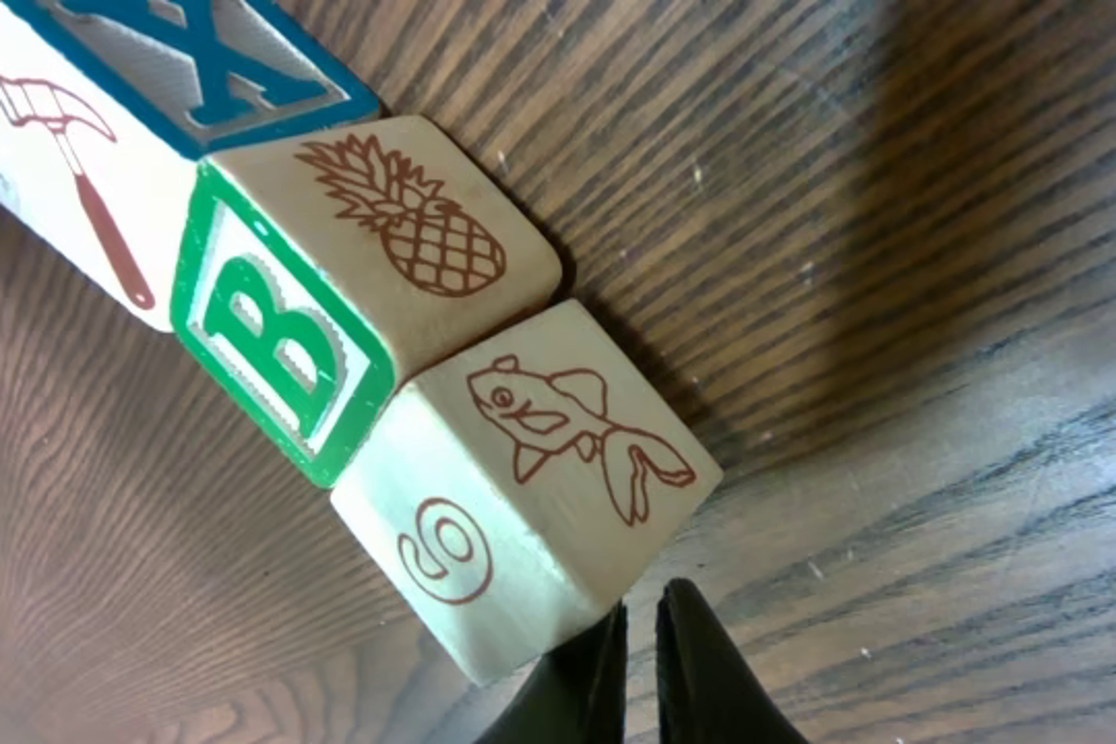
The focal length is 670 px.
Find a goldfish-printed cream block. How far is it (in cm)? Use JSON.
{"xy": [525, 482], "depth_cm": 7.1}
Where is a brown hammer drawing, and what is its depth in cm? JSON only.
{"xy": [34, 100], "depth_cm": 7.3}
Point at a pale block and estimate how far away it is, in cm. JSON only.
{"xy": [135, 83], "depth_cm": 7.1}
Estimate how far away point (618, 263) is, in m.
0.09
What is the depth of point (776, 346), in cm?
8.7
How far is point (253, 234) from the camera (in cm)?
6.9
